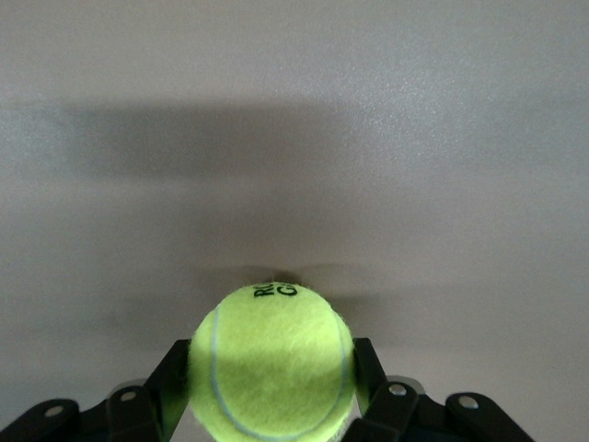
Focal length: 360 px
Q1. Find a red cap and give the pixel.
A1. not found

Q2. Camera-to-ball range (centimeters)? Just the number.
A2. 12.4

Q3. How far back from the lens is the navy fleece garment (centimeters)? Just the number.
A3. navy fleece garment not found

